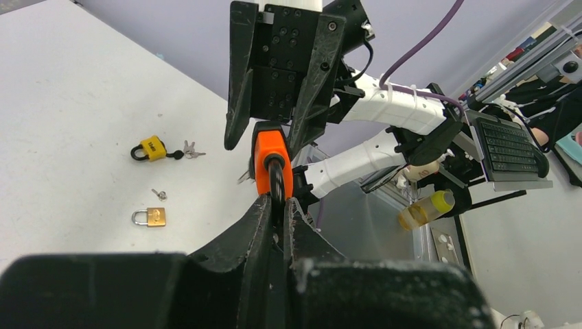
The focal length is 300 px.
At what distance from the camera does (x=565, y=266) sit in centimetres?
189.6

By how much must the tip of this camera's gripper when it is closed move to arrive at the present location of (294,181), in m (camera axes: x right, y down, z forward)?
(0.016, 0.010, 0.466)

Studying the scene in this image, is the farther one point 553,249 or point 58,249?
point 553,249

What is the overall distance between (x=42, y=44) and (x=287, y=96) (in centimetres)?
69.2

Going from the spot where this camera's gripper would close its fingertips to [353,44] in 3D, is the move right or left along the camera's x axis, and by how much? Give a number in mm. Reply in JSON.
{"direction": "right", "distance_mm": 74}

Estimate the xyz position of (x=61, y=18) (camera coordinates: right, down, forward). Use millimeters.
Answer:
(-554, -363, 713)

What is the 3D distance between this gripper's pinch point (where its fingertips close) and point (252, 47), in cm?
14.6

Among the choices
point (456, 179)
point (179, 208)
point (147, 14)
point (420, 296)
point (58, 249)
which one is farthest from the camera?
point (456, 179)

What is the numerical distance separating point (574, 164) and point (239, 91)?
2.733 m

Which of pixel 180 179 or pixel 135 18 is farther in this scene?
pixel 135 18

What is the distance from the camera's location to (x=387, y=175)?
89.4 centimetres

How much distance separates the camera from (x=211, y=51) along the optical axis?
32.12 inches

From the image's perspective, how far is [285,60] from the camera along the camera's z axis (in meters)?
0.260

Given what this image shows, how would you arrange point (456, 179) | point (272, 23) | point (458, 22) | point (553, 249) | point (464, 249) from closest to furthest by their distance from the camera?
point (272, 23), point (458, 22), point (456, 179), point (553, 249), point (464, 249)

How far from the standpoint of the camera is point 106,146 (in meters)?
0.595

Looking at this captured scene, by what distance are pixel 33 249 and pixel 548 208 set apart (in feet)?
9.354

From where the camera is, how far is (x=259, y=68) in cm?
26.4

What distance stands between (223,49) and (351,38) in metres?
0.579

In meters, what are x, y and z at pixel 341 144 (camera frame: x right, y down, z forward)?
(0.163, -0.072, 0.928)

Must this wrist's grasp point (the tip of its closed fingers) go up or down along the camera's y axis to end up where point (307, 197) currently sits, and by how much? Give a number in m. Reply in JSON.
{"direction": "down", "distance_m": 0.044}

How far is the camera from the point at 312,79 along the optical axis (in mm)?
235

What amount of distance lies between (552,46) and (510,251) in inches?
86.94

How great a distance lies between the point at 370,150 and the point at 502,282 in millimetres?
2342

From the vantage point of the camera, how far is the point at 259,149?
0.510 ft

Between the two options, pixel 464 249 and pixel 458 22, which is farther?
pixel 464 249

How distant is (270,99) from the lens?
27.6cm

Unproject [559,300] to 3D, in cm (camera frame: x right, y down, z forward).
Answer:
(169.4, 83.2, 184.7)
